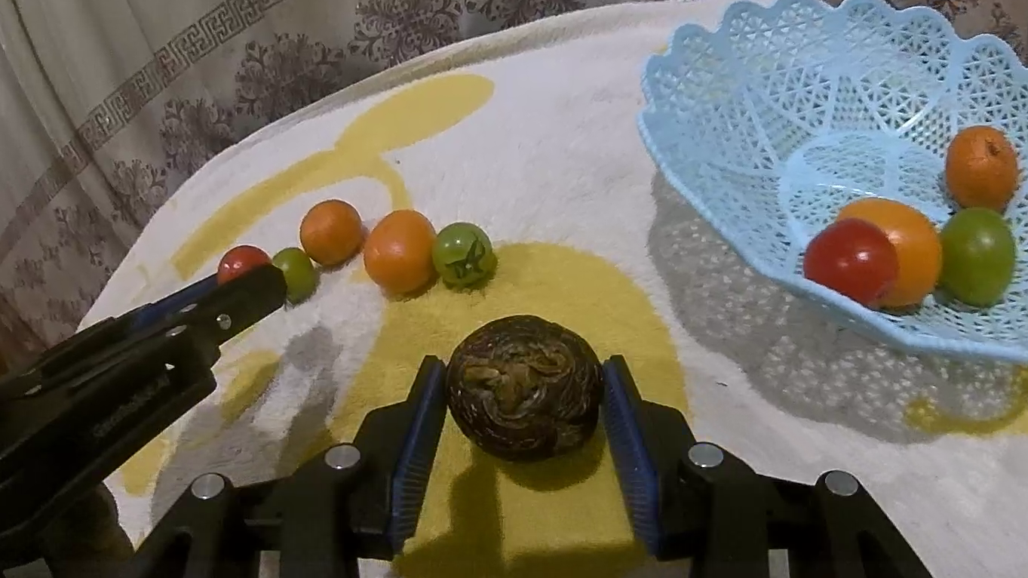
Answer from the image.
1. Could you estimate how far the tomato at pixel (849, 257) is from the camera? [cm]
9.9 centimeters or so.
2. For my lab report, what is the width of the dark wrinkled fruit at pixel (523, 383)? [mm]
I'd say 39 millimeters.
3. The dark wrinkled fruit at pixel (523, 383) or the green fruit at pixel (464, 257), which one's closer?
Closer: the dark wrinkled fruit
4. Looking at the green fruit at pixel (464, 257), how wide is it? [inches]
The green fruit at pixel (464, 257): about 1.1 inches.
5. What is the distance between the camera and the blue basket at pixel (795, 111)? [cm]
Roughly 19.4 centimeters from the viewpoint.
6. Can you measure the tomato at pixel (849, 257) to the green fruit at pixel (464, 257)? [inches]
5.7 inches
